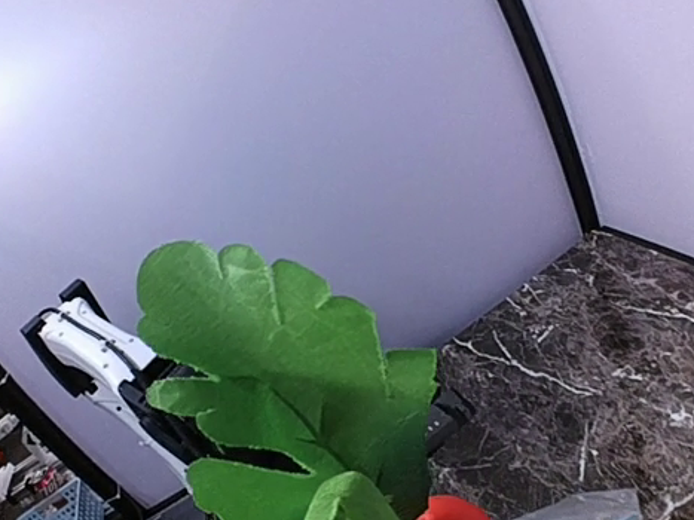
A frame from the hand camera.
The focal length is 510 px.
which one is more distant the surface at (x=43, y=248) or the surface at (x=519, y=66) The surface at (x=519, y=66)
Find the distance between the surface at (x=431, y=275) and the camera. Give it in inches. 33.4 in
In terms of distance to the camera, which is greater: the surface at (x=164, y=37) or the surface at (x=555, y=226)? The surface at (x=555, y=226)
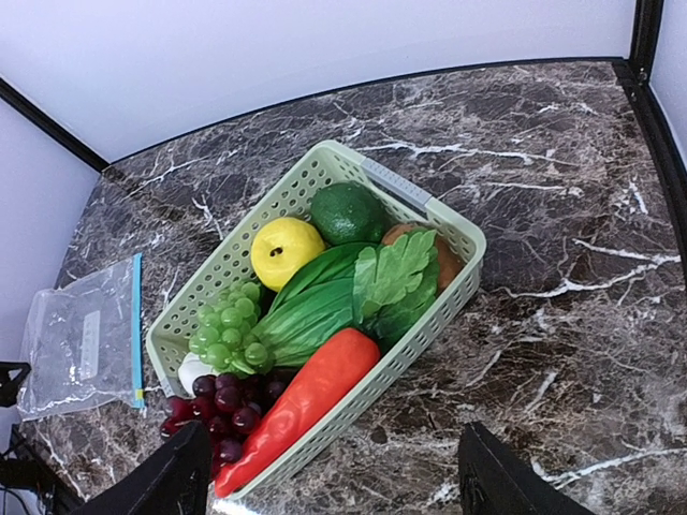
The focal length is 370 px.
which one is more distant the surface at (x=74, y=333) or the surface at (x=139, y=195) The surface at (x=139, y=195)
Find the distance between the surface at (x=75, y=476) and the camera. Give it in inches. 17.0 in
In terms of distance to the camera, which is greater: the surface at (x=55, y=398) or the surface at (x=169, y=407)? The surface at (x=55, y=398)
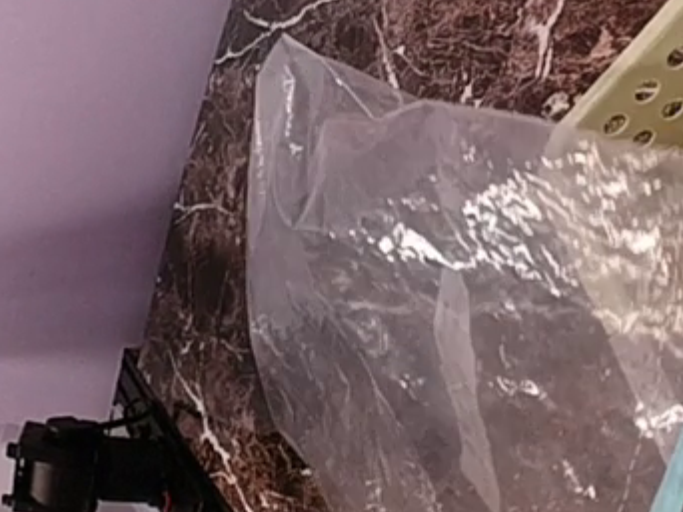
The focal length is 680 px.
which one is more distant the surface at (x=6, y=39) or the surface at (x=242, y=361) The surface at (x=6, y=39)
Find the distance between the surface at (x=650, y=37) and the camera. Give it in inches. 6.9 in
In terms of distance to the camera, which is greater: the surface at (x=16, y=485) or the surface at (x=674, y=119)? The surface at (x=16, y=485)
